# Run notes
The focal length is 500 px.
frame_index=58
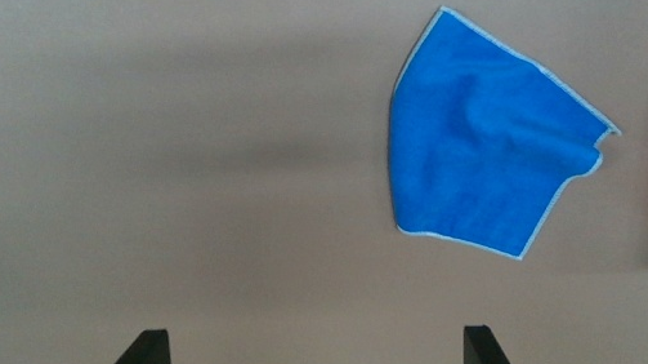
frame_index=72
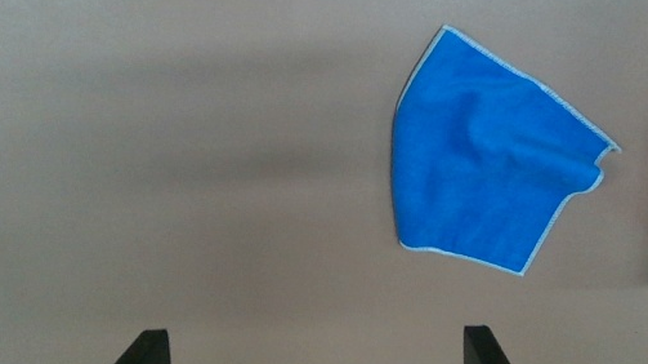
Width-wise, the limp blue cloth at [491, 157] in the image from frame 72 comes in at 22.0 centimetres.
